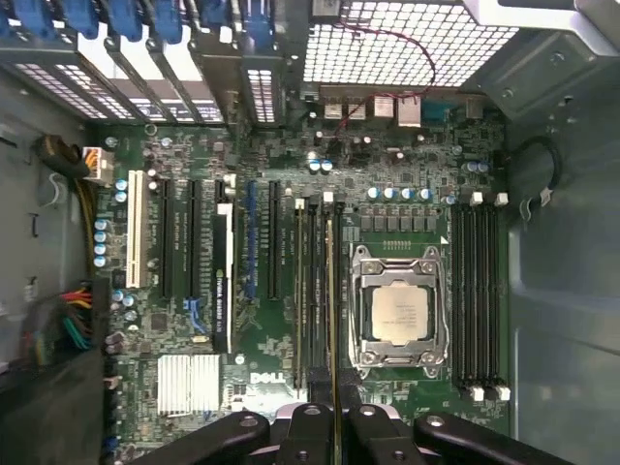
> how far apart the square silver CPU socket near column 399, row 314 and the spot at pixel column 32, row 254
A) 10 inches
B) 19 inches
A
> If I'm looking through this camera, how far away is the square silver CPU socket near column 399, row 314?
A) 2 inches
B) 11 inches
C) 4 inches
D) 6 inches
B
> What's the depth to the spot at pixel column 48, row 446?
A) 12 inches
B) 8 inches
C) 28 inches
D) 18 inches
B
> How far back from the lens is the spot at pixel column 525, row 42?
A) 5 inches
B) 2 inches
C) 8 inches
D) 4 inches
C
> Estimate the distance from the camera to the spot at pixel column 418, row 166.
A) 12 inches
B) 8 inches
A
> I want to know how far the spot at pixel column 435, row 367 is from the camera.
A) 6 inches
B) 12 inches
B
